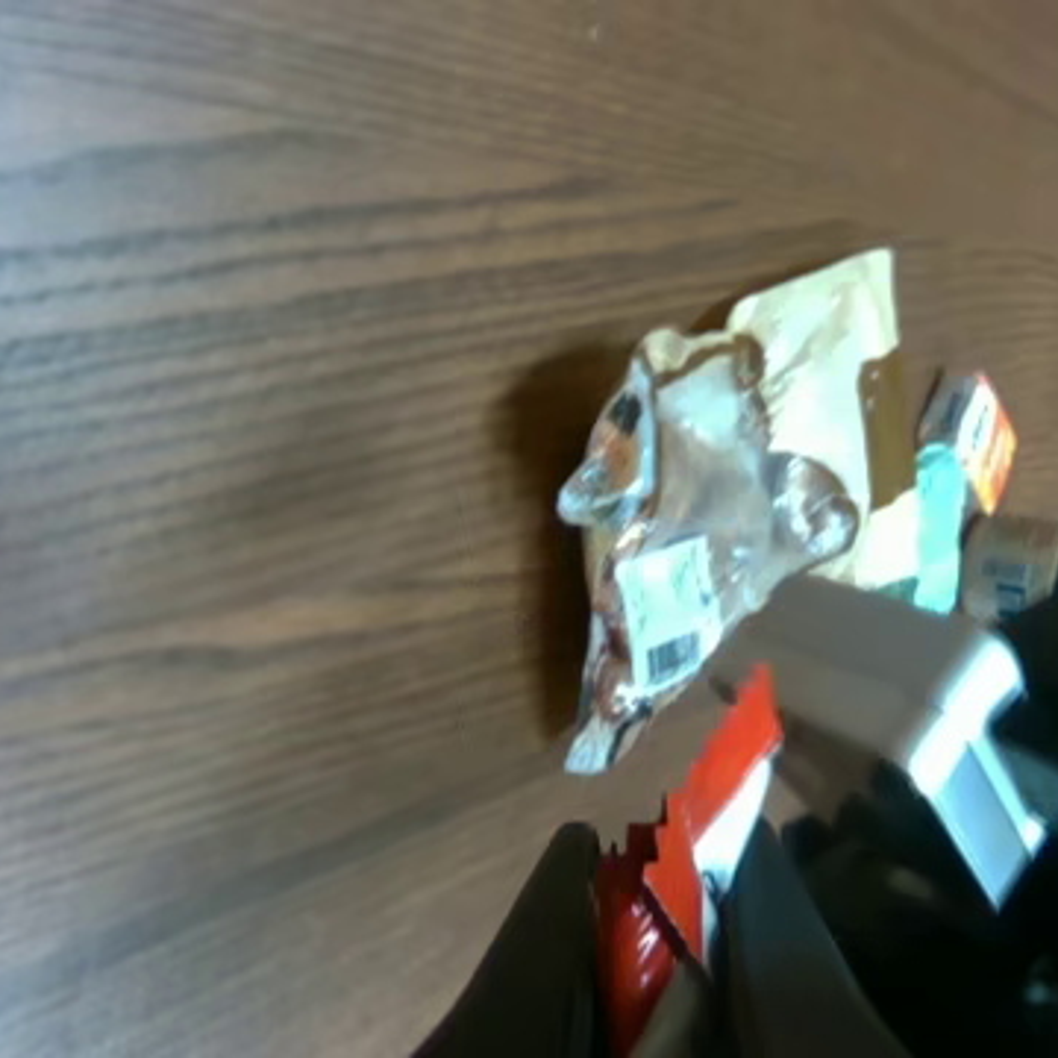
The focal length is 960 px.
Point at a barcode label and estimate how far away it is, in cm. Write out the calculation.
Position in the image: (665, 586)
Opposite edges: (660, 548), (682, 679)
Apparent size = sqrt((682 - 660)^2 + (679 - 548)^2) = 133 px
Actual size ≈ 4.9 cm
Distance from the camera = focal length * actual size / apparent size = 960 * 4.9 / 133 = 35.4 cm
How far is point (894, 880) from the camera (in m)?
0.171
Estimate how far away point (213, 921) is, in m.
0.251
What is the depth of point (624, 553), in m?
0.316
